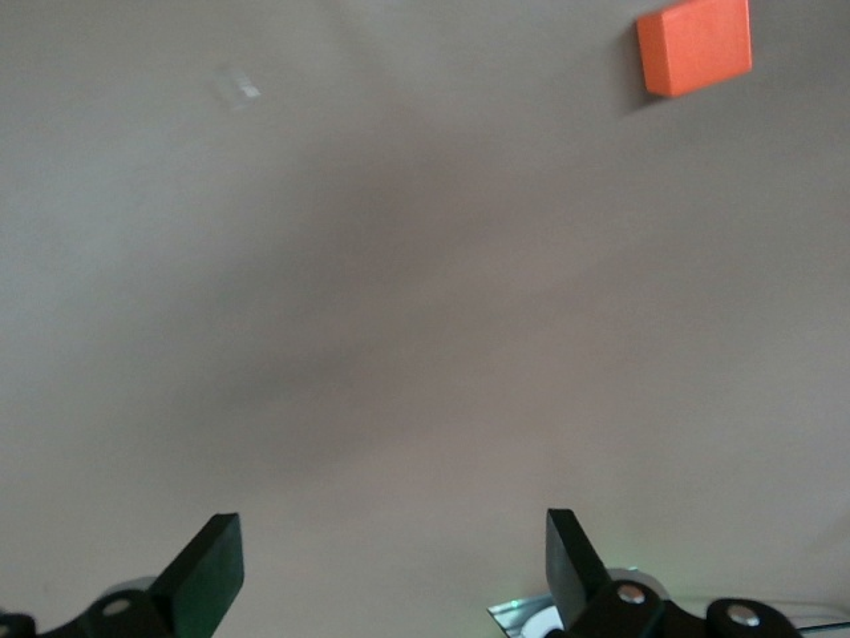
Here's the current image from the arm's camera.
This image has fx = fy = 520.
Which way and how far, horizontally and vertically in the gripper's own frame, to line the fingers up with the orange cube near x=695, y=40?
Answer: The gripper should go 16.9 centimeters to the right and 21.9 centimeters up.
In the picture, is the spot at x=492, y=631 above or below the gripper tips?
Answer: The spot at x=492, y=631 appears below the gripper tips in the picture.
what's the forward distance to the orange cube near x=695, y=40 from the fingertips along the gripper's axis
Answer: Estimated 16.1 centimeters.
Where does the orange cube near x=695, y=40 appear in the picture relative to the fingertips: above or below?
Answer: The orange cube near x=695, y=40 appears above the fingertips in the picture.
